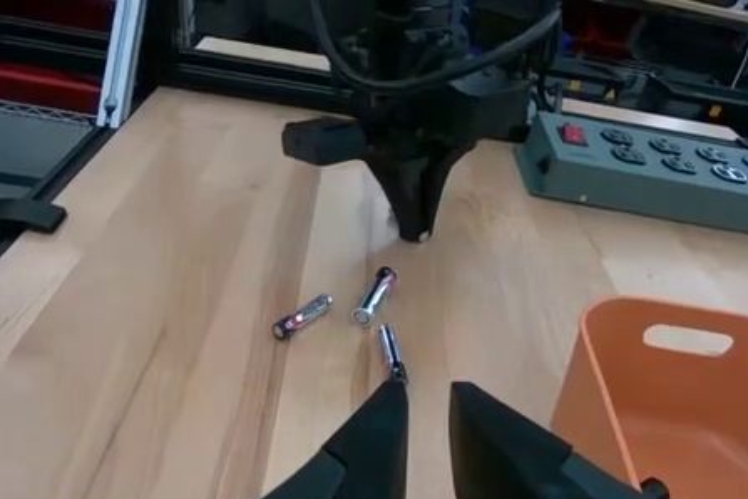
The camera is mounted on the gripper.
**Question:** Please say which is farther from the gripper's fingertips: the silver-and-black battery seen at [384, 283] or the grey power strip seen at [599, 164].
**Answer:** the grey power strip

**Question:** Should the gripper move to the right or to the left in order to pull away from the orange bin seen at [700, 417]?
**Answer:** left

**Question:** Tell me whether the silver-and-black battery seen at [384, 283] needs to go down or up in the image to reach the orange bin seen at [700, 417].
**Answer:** down

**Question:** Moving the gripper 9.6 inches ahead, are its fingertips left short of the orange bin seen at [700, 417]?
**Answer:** no

